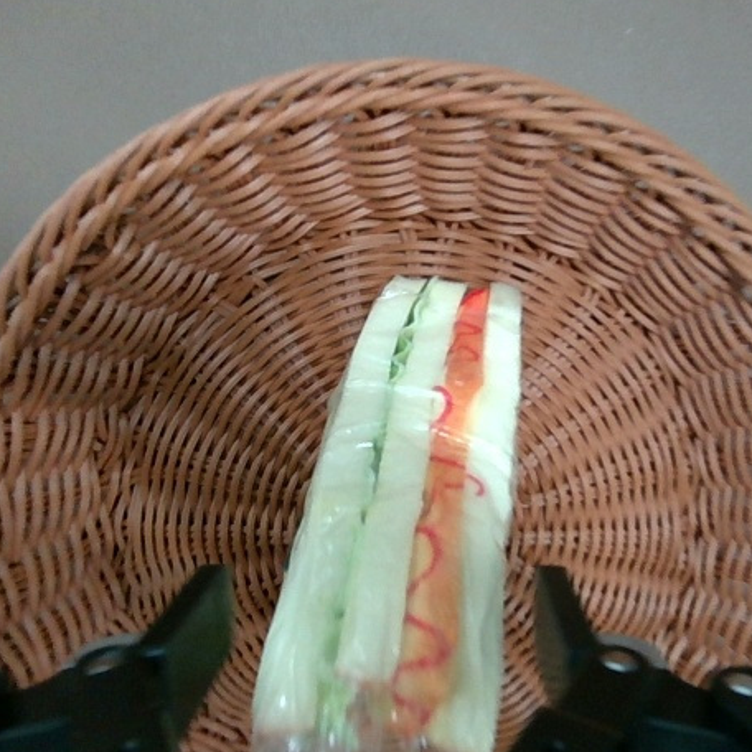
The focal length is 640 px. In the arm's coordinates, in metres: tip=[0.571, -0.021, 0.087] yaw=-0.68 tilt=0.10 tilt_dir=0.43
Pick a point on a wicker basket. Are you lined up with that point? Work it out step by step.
Wicker basket: pixel (154, 355)
Spot straight below the gripper: (387, 586)
Error right in the image ≈ -0.084 m
Error up in the image ≈ 0.058 m
Image right, in the arm's axes = (cos(yaw), sin(yaw)) = (cos(-0.68), sin(-0.68)) = (0.778, -0.629)
Image up, in the arm's axes = (-sin(yaw), cos(yaw)) = (0.629, 0.778)
Move = error right × image right + error up × image up = -0.084 × (0.778, -0.629) + 0.058 × (0.629, 0.778) = (-0.029, 0.098) m
New position = tip + move = (0.571, -0.021) + (-0.029, 0.098) = (0.542, 0.077) m
Length of the move = √((-0.029)² + 0.098²) = 0.102 m
Lined up (within 0.02 m)? 0.102 ≥ 0.02, so no
